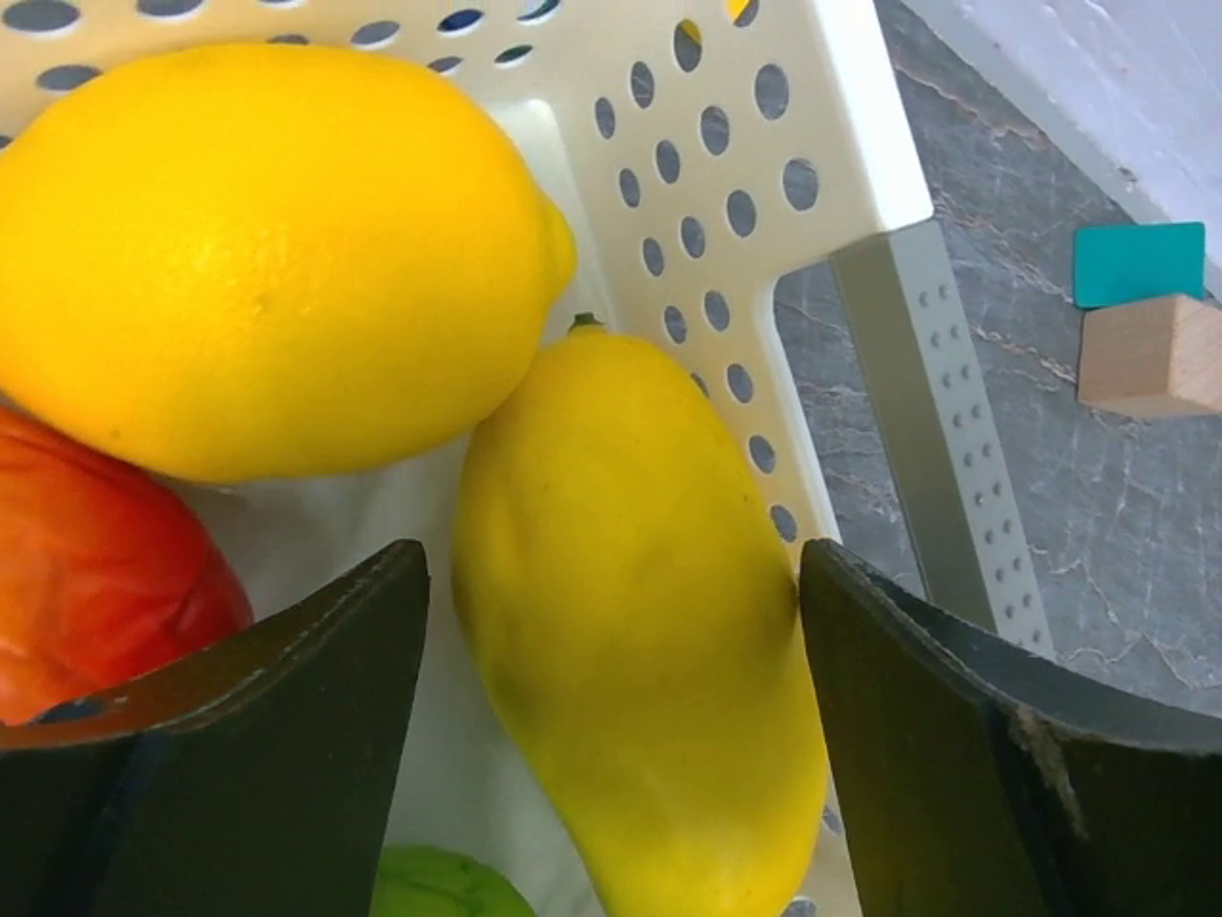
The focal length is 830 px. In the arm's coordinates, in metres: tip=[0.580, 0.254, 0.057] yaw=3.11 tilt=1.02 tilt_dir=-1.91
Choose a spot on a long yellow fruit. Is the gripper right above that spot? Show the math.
Long yellow fruit: at (636, 612)
Where the gripper would land: (613, 554)
Error right in the picture ≈ -0.006 m, after correcting for the viewing angle (in raw pixels, the point is right of the landing spot)
Error up in the picture ≈ -0.008 m
Picture right, in the arm's axes = (cos(yaw), sin(yaw)) = (cos(3.11), sin(3.11)) = (-1.000, 0.032)
Picture up, in the arm's axes = (-sin(yaw), cos(yaw)) = (-0.032, -1.000)
Move = error right * picture right + error up * picture up = -0.006 * (-1.000, 0.032) + (-0.008) * (-0.032, -1.000) = (0.006, 0.008) m
New position = tip + move = (0.580, 0.254) + (0.006, 0.008) = (0.586, 0.262) m
Distance to move = sqrt(0.006^2 + 0.008^2) = 0.010 m
Lined up (within 0.02 m)? 0.010 < 0.02, so yes
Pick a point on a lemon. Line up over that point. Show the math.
Lemon: at (247, 249)
Where the gripper would land: (613, 554)
Error right in the picture ≈ -0.062 m
Error up in the picture ≈ 0.040 m
Picture right, in the arm's axes = (cos(yaw), sin(yaw)) = (cos(3.11), sin(3.11)) = (-1.000, 0.032)
Picture up, in the arm's axes = (-sin(yaw), cos(yaw)) = (-0.032, -1.000)
Move = error right * picture right + error up * picture up = -0.062 * (-1.000, 0.032) + 0.040 * (-0.032, -1.000) = (0.061, -0.042) m
New position = tip + move = (0.580, 0.254) + (0.061, -0.042) = (0.641, 0.212) m
Distance to move = sqrt(0.061^2 + (-0.042)^2) = 0.074 m
Lined up before the move (within 0.02 m)? 0.074 >= 0.02, so no
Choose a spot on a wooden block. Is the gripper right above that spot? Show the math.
Wooden block: at (1152, 356)
Where the gripper would land: (613, 554)
Error right in the picture ≈ 0.179 m
Error up in the picture ≈ 0.053 m
Picture right, in the arm's axes = (cos(yaw), sin(yaw)) = (cos(3.11), sin(3.11)) = (-1.000, 0.032)
Picture up, in the arm's axes = (-sin(yaw), cos(yaw)) = (-0.032, -1.000)
Move = error right * picture right + error up * picture up = 0.179 * (-1.000, 0.032) + 0.053 * (-0.032, -1.000) = (-0.181, -0.047) m
New position = tip + move = (0.580, 0.254) + (-0.181, -0.047) = (0.399, 0.207) m
Distance to move = sqrt((-0.181)^2 + (-0.047)^2) = 0.187 m
Lined up (within 0.02 m)? 0.187 >= 0.02, so no
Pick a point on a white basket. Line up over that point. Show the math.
White basket: at (736, 115)
Where the gripper would land: (613, 554)
Error right in the picture ≈ 0.010 m
Error up in the picture ≈ 0.072 m
Picture right, in the arm's axes = (cos(yaw), sin(yaw)) = (cos(3.11), sin(3.11)) = (-1.000, 0.032)
Picture up, in the arm's axes = (-sin(yaw), cos(yaw)) = (-0.032, -1.000)
Move = error right * picture right + error up * picture up = 0.010 * (-1.000, 0.032) + 0.072 * (-0.032, -1.000) = (-0.012, -0.072) m
New position = tip + move = (0.580, 0.254) + (-0.012, -0.072) = (0.568, 0.182) m
Distance to move = sqrt((-0.012)^2 + (-0.072)^2) = 0.073 m
Lined up before the move (within 0.02 m)? 0.073 >= 0.02, so no
